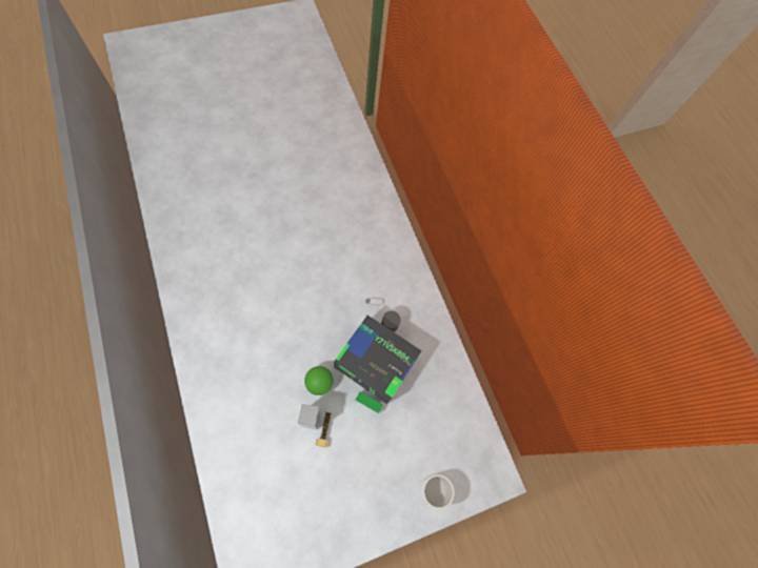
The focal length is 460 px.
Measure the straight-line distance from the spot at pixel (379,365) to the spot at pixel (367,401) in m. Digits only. 0.089
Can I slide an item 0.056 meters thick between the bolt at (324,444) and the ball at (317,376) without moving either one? No
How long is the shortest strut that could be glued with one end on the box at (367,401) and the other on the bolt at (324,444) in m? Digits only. 0.060
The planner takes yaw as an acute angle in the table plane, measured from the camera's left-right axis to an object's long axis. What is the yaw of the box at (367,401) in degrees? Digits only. 29
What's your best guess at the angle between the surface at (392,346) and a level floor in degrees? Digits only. 0
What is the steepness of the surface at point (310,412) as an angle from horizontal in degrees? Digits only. 0
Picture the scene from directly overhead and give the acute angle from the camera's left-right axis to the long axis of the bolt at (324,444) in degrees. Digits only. 79
